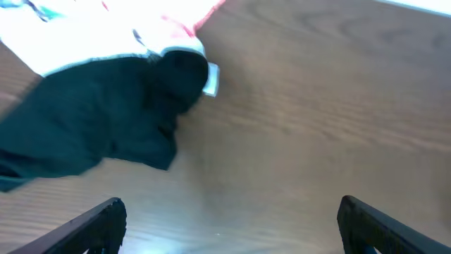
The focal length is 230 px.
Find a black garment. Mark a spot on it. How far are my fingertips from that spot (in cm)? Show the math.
Where the fingertips would meet: at (224, 208), depth ≈ 9.5 cm
Black garment: at (99, 111), depth ≈ 30.3 cm
Forward = object depth − fingertip depth = 30.3 − 9.5 = 20.8 cm
Right of the fingertips ≈ -16.9 cm
Down from the fingertips ≈ -5.4 cm
Total distance = √(forward² + right² + down²) = √(20.8² + (-16.9)² + (-5.4)²) = 27.3 cm
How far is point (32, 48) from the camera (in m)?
0.334
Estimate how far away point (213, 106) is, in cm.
38.8
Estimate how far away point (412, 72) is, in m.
0.488
